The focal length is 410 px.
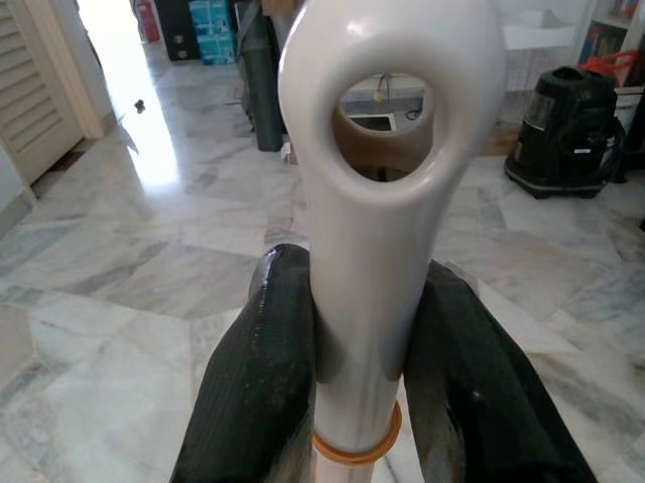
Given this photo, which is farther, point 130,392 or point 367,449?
point 130,392

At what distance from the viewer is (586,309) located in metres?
1.089

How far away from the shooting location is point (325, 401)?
0.286 feet

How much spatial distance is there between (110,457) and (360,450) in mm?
945

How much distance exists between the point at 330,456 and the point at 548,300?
1.189m

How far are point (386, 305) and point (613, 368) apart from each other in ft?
3.701

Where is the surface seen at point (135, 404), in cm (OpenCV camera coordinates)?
(-43.2, 37.2, 92.3)

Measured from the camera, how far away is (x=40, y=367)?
1.013 m

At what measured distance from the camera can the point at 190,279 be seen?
1.249m

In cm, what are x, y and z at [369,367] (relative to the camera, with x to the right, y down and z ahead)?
(0.8, 2.6, 8.2)

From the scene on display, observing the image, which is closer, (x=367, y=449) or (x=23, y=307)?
(x=367, y=449)

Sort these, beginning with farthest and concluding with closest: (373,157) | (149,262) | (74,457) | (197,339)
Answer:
(149,262) > (197,339) > (74,457) > (373,157)

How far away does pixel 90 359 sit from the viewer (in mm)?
1025

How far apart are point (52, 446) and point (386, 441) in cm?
102.8

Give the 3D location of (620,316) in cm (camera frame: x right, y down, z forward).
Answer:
(76.2, 20.1, 106.8)

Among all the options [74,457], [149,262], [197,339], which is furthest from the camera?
[149,262]

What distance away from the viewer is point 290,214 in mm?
1512

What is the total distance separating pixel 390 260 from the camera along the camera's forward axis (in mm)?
65

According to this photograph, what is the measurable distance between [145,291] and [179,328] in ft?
0.687

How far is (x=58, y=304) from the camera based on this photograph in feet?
3.912

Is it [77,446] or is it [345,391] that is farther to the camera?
[77,446]

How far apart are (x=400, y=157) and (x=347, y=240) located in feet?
0.052

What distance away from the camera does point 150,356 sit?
102.4 centimetres
